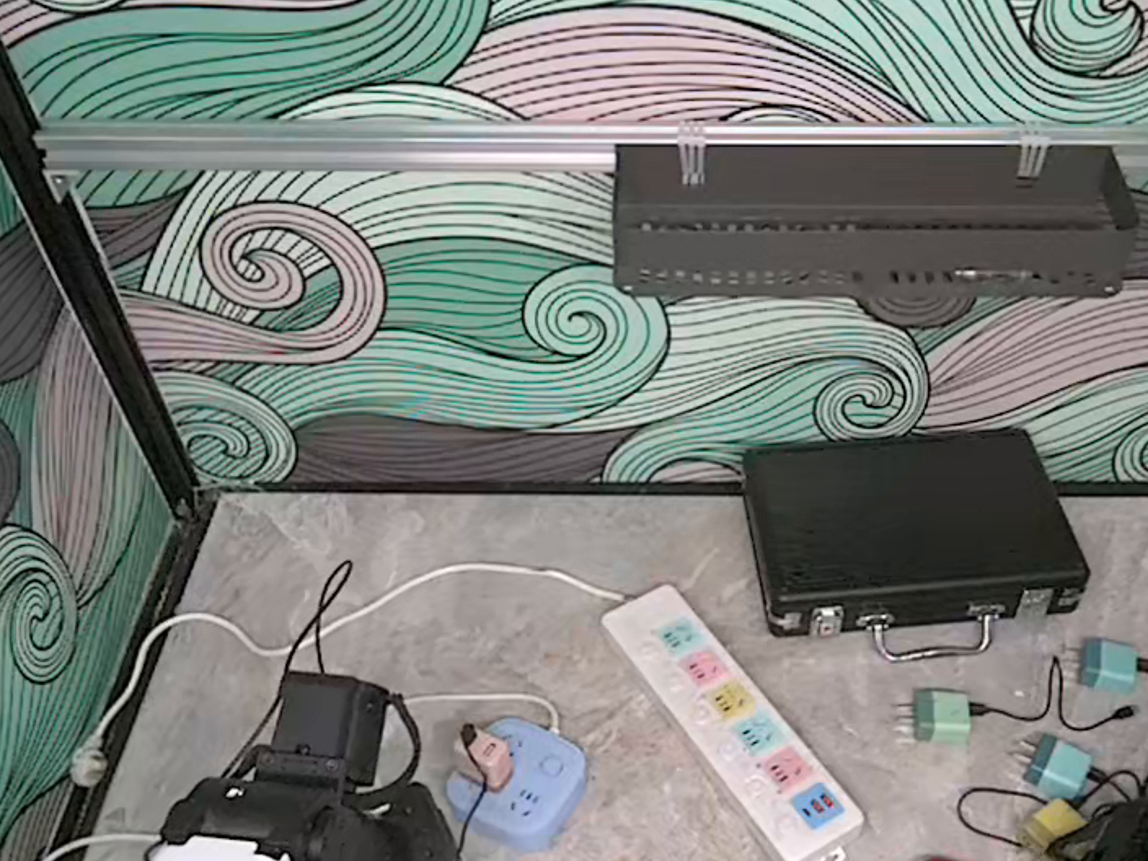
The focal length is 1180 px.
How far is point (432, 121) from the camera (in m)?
0.97
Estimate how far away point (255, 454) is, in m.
1.25
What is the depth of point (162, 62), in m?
0.94
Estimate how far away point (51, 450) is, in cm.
103.9
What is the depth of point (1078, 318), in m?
1.13
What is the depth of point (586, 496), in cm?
124.7
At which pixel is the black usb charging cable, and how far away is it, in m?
(1055, 708), 1.056 m
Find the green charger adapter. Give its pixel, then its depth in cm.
(941, 718), 103.4 cm
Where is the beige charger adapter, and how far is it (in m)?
(486, 759), 0.942 m
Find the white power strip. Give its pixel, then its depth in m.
(806, 812), 0.962 m
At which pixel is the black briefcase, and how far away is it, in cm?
(927, 571), 107.9 cm
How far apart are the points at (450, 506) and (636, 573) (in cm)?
21.5
